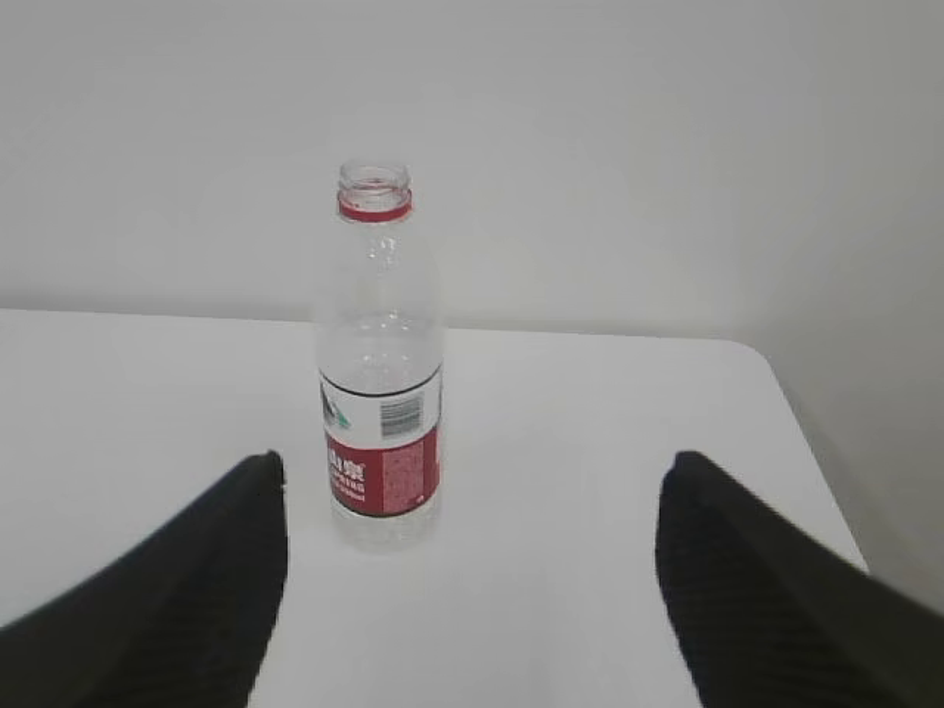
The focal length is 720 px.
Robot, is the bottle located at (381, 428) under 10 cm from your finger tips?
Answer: no
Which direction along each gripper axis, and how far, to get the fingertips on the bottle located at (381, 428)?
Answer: 3.9 cm to the left / 11.7 cm down / 20.1 cm forward
